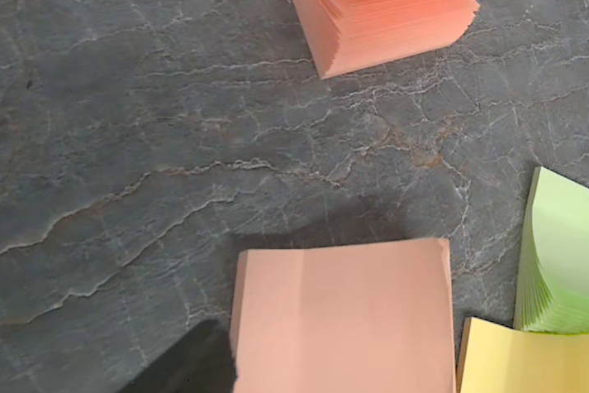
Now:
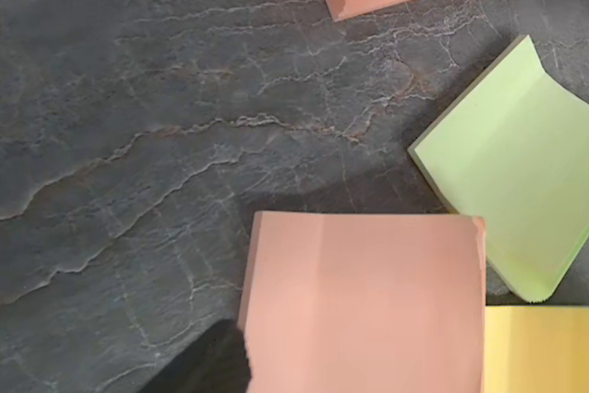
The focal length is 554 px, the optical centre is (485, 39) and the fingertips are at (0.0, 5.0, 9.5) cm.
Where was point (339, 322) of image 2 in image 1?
[320, 346]
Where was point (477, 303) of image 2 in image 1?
[446, 317]
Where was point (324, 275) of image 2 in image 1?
[305, 303]
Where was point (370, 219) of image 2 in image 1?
[346, 249]
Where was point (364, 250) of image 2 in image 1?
[341, 278]
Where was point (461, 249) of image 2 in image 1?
[429, 270]
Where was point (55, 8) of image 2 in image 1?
[81, 62]
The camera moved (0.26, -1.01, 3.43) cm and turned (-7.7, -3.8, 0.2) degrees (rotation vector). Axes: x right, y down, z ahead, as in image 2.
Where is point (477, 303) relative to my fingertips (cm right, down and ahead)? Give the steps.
In image 1: (446, 317)
Lens distortion: small
Corrected for the turn = (446, 317) rotated by (7.7, 3.8, -0.2) degrees = (485, 229)
Parallax in y = 229 − 303 = -74 px
Pixels from centre = 229 − 39 = 190 px
Depth = (focal length × move down − pixels from centre × move ahead) / parallax = (554 × (-1.01) − 190 × 3.43) / (-74) = (-559.54 − 651.7) / (-74) = -1211.24 / (-74) = 16.4 cm
Right of the camera ≈ -0.3 cm
Down from the camera ≈ 7.3 cm
Offset = (right, down, depth) − fingertips = (-0.3, 7.3, 16.4) − (0.0, 5.0, 9.5) = (-0.3, 2.3, 6.9) cm
Between the fingers? no
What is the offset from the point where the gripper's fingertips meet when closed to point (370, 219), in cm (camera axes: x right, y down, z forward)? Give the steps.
In image 1: (346, 249)
Lens distortion: small
Corrected for the turn = (346, 249) rotated by (7.7, 3.8, -0.2) degrees = (390, 166)
Parallax in y = 166 − 219 = -53 px
Pixels from centre = 166 − 39 = 127 px
Depth = (focal length × move down − pixels from centre × move ahead) / parallax = (554 × (-1.01) − 127 × 3.43) / (-53) = (-559.54 − 435.61) / (-53) = -995.15 / (-53) = 18.8 cm
Right of the camera ≈ -3.9 cm
Down from the camera ≈ 5.7 cm
Offset = (right, down, depth) − fingertips = (-3.9, 5.7, 18.8) − (0.0, 5.0, 9.5) = (-3.9, 0.7, 9.3) cm
Between the fingers? no
